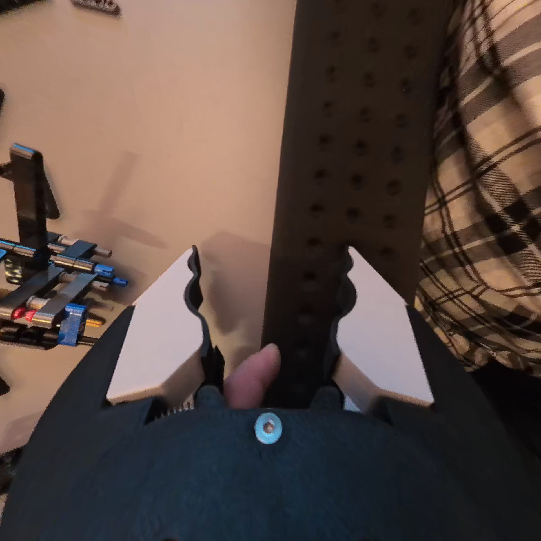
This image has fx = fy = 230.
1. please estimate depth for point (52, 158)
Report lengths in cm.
15 centimetres
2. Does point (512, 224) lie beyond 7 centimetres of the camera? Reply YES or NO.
YES
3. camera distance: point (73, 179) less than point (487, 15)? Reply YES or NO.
NO
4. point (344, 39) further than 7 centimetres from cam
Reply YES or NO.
YES
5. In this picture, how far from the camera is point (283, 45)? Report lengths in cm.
16 centimetres
